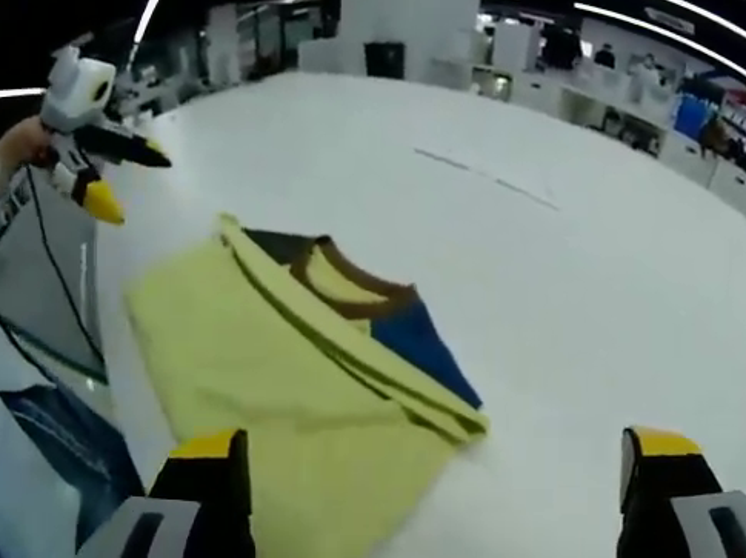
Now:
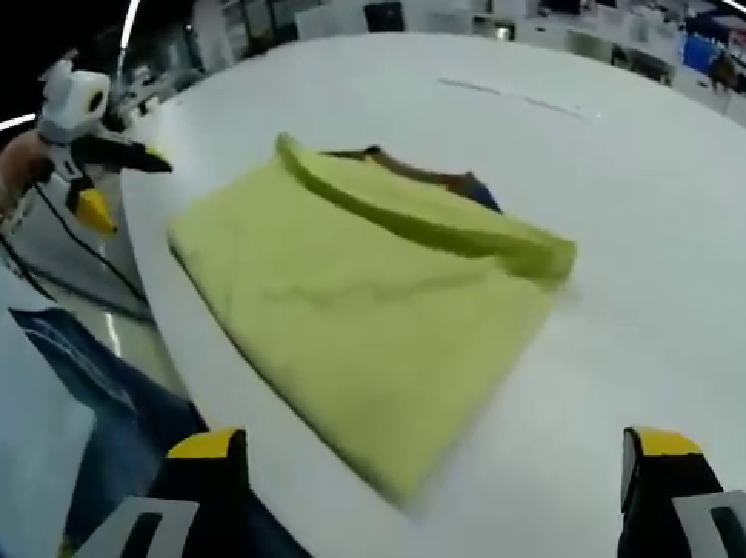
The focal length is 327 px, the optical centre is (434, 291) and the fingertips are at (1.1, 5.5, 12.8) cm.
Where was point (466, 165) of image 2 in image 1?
[412, 271]
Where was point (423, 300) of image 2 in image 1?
[338, 438]
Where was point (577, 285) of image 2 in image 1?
[492, 442]
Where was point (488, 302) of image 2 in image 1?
[399, 450]
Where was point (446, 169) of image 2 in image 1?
[391, 276]
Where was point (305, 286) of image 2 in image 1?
[238, 397]
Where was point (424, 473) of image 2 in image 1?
out of view
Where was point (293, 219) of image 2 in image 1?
[232, 316]
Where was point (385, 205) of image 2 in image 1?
[314, 323]
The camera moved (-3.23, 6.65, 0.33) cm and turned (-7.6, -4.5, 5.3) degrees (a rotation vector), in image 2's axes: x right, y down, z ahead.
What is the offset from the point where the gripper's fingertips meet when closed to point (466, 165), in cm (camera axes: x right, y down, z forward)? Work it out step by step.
Match in image 1: (412, 271)
Lens distortion: too large to triangulate
Depth by eye ≈ 31.2 cm
Right of the camera ≈ 3.3 cm
Down from the camera ≈ -12.8 cm
From the fingertips = (right, down, depth) - fingertips = (3.3, -12.8, 31.2) - (1.1, 5.5, 12.8) = (2.2, -18.3, 18.4) cm
Between the fingers? no
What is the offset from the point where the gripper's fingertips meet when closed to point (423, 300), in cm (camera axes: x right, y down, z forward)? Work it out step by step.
Match in image 1: (338, 438)
Lens distortion: too large to triangulate
Depth by eye ≈ 20.5 cm
Right of the camera = (x - centre x) * depth / focal length = (423 - 434) * 20.5 / 327 = -0.7 cm
Down from the camera = (y - centre y) * depth / focal length = (300 - 291) * 20.5 / 327 = 0.6 cm
From the fingertips = (right, down, depth) - fingertips = (-0.7, 0.6, 20.5) - (1.1, 5.5, 12.8) = (-1.8, -4.9, 7.7) cm
Between the fingers? no
